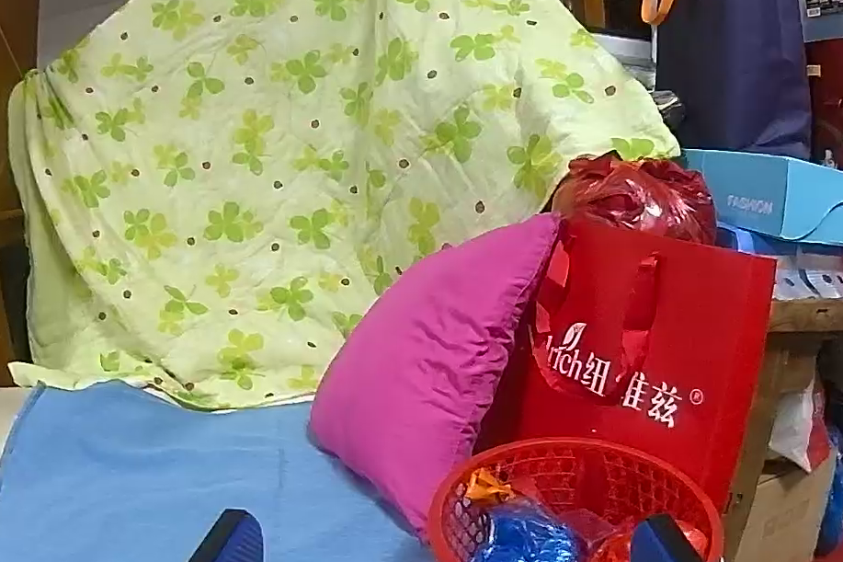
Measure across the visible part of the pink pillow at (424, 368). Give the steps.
Actual span: about 35.8 cm
Edge pixels: (360, 474), (514, 224)
Span in the image = sqrt((514 - 360)^2 + (474 - 224)^2) = 294 px
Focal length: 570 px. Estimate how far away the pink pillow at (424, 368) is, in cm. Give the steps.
Depth = focal length * actual span / span in the image = 570 * 35.8 / 294 = 69.4 cm
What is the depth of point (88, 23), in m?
3.17
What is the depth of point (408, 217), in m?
1.07
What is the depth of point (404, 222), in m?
1.08
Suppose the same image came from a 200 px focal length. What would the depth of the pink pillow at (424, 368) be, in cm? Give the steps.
Depth = focal length * actual span / span in the image = 200 * 35.8 / 294 = 24.4 cm
